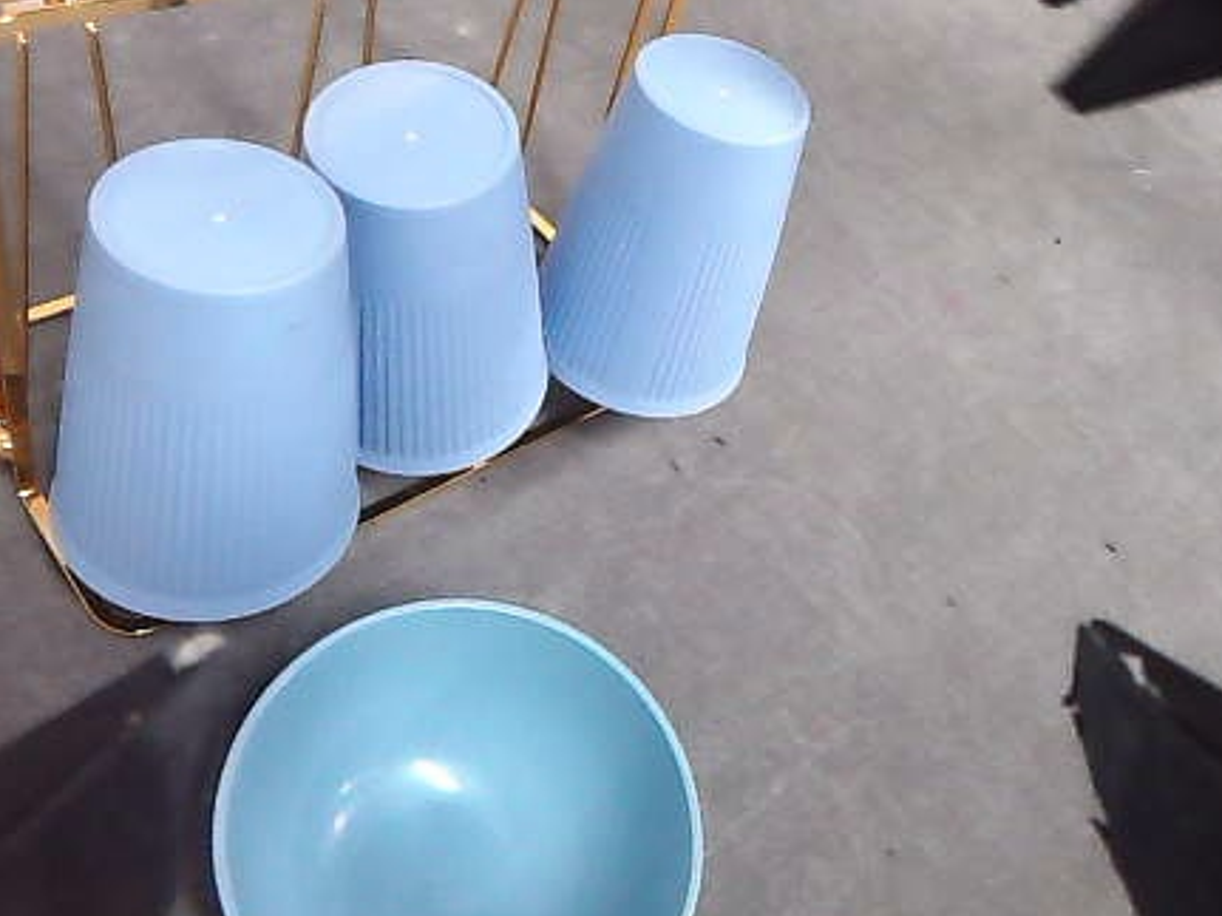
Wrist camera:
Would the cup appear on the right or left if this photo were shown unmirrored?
left
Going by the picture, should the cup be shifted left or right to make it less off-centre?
right
